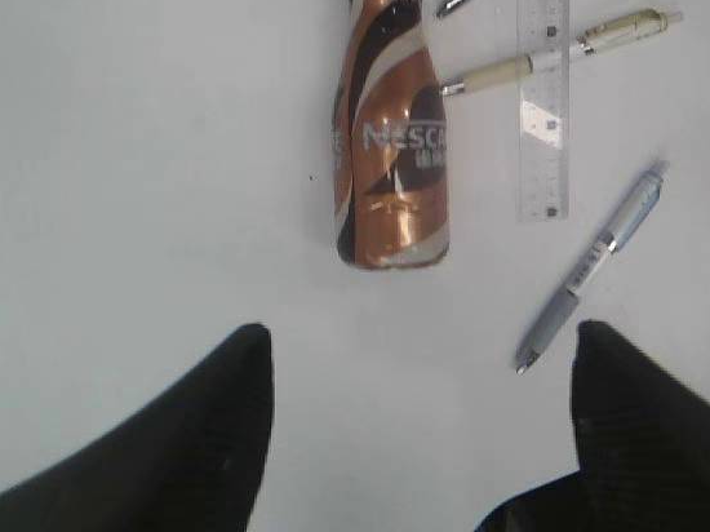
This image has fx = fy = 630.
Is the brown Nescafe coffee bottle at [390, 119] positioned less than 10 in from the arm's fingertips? yes
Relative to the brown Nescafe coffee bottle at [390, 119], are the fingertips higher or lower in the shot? lower
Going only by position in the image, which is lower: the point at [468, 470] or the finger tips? the point at [468, 470]
